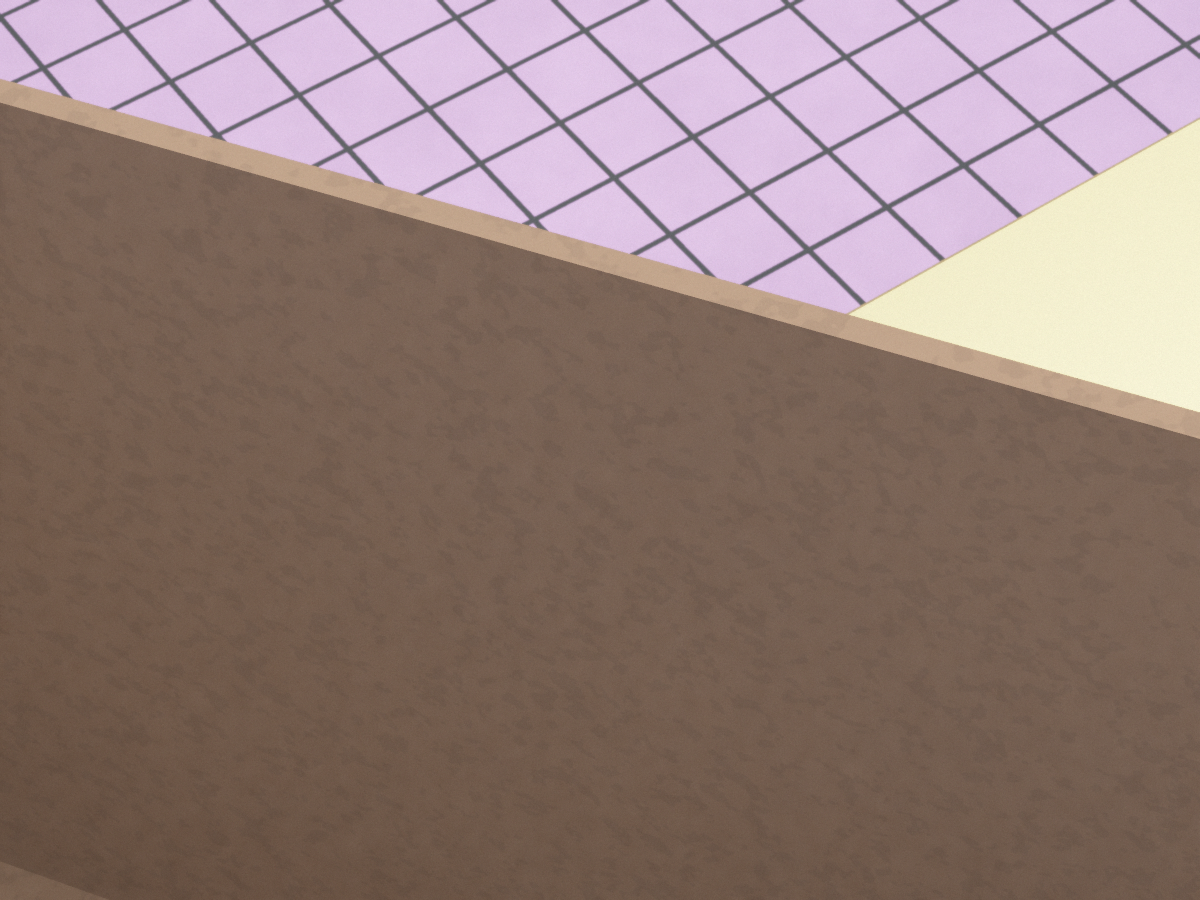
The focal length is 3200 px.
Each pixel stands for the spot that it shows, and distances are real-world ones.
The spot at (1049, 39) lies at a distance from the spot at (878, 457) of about 1388 mm.
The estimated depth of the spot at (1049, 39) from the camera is 1766 mm.
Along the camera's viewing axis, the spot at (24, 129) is 433 mm out.
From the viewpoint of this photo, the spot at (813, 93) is 1746 mm away.
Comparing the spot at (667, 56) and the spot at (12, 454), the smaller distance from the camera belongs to the spot at (12, 454).
